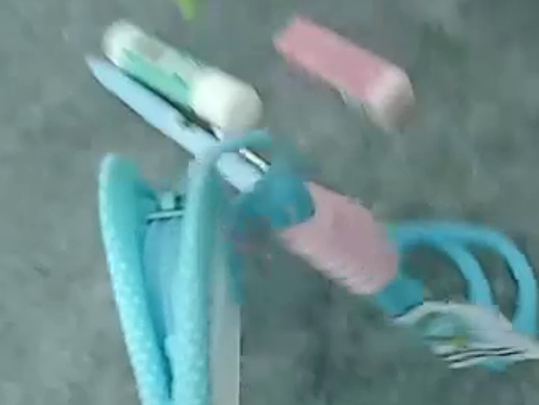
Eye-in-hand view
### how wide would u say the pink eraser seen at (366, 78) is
about 1.6cm

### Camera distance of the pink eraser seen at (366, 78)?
about 25.4cm

